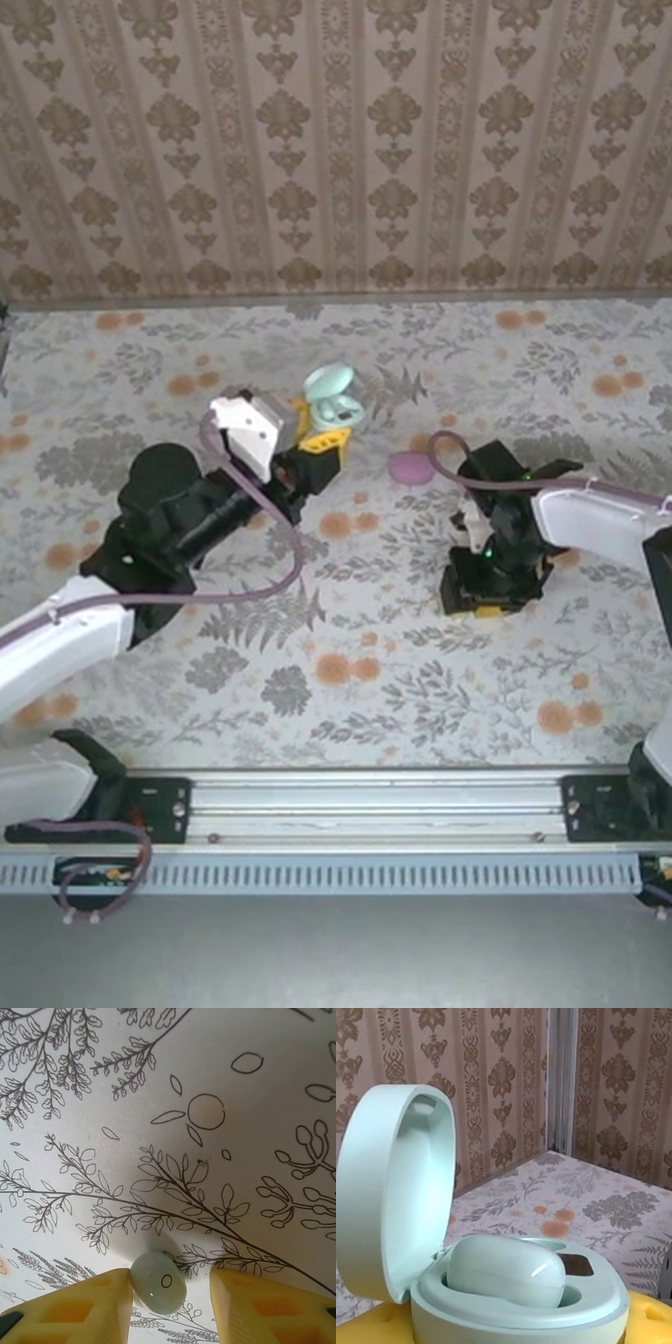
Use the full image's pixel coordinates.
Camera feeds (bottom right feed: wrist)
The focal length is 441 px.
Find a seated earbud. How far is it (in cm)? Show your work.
Pixel: (506, 1272)
Endpoints: (449, 1256), (565, 1282)
Size in pixels = √((565 − 449)² + (1282 − 1256)²) = 119 px
Actual size ≈ 2.1 cm
Depth = focal length × actual size / size in pixels = 441 × 2.1 / 119 = 7.8 cm
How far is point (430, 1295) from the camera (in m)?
0.071
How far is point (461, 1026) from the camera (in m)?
0.671
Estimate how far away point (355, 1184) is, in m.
0.063
